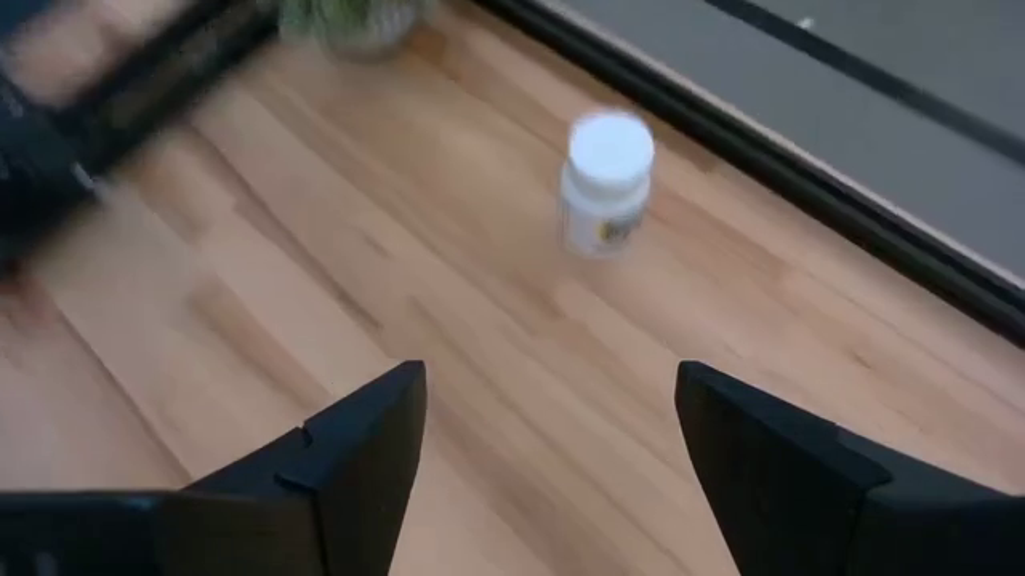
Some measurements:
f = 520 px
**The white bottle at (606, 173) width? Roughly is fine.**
Roughly 0.05 m

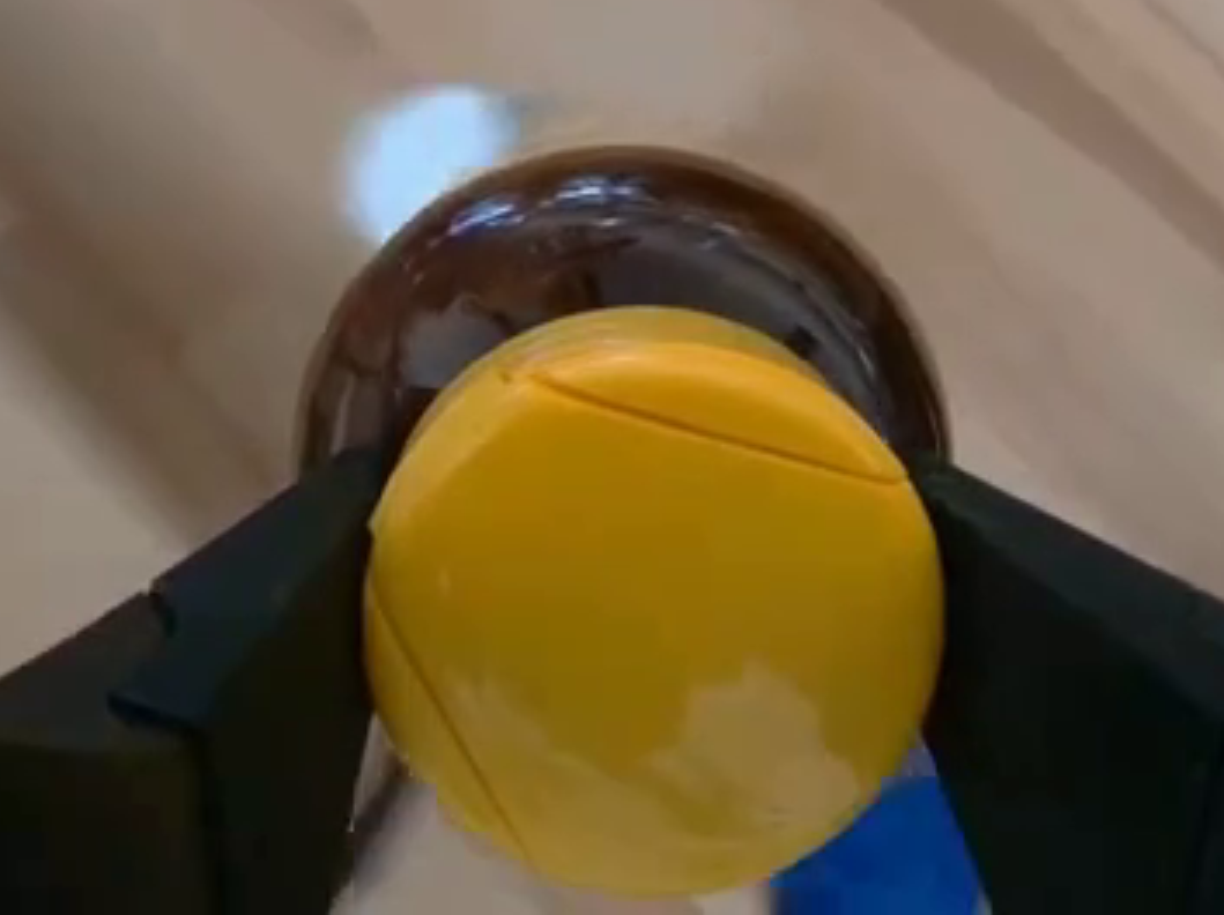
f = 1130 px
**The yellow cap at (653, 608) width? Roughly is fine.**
Roughly 0.05 m

